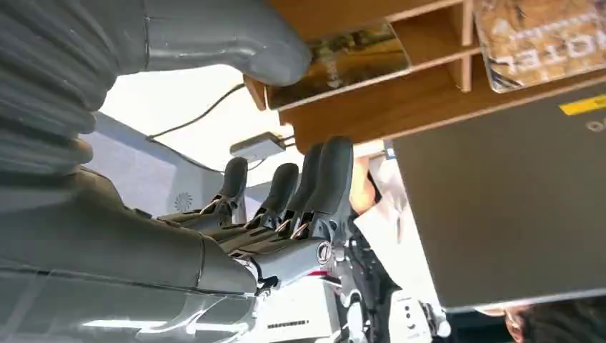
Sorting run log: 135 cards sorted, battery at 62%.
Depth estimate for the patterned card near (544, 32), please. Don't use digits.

one hundred twenty-seven millimetres

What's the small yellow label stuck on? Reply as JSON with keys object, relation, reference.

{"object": "yellow label", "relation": "on", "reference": "large grey panel"}

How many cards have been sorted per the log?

135 cards have been sorted.

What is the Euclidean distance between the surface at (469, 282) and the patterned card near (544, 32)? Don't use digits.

one hundred sixty-eight millimetres

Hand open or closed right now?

The hand is open, with its fingers extended.

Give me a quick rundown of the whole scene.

A grey robot hand reaches in from the left, in front of a cluttered indoor workspace seen at a tilted angle. Wooden shelving with printed pictures is at the top, and a big flat grey panel is on the right. Cables, white equipment and part of a person's head show up in the background.

